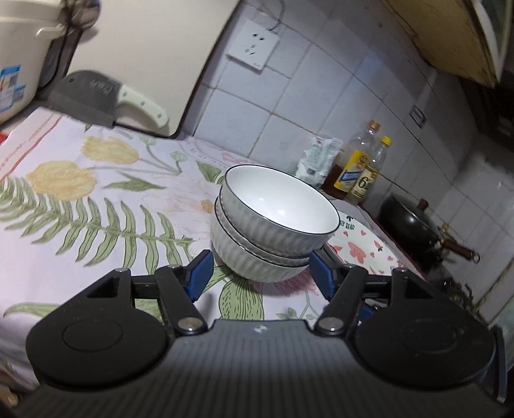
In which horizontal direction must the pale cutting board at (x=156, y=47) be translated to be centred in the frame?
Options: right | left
right
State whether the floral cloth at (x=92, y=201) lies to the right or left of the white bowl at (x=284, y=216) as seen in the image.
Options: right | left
left
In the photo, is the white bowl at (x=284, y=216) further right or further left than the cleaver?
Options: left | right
right
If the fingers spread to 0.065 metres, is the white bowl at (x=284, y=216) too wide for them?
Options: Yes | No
Yes
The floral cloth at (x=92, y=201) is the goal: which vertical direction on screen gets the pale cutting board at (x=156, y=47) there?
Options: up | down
down
